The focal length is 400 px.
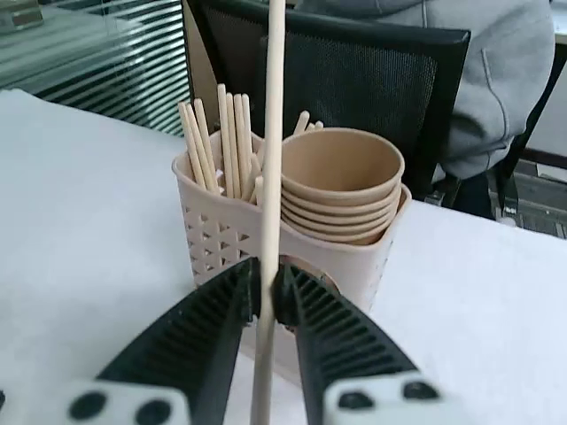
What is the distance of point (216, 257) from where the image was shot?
29.1 cm

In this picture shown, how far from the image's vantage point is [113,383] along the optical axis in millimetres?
76

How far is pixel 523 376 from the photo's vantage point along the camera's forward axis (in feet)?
1.084

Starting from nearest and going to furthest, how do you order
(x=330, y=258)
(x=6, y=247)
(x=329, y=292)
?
(x=329, y=292)
(x=330, y=258)
(x=6, y=247)

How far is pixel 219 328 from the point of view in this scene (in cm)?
9.8

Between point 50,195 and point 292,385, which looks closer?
point 292,385

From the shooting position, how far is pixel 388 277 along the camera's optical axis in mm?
406

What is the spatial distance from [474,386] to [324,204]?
223mm

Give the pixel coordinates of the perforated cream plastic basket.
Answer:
[217, 234]

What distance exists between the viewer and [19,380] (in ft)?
0.978

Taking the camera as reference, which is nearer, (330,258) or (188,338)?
(188,338)

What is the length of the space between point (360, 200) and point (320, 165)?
0.060m

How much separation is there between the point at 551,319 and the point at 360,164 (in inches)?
10.71

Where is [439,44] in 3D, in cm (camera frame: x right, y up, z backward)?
(18.9, 21.6, -51.6)

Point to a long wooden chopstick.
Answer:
[275, 106]

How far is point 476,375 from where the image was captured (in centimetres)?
32.8

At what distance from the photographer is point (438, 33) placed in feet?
1.713

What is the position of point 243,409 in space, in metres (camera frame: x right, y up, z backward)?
(-0.036, -0.144, -0.293)

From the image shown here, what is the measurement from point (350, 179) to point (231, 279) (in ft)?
0.516
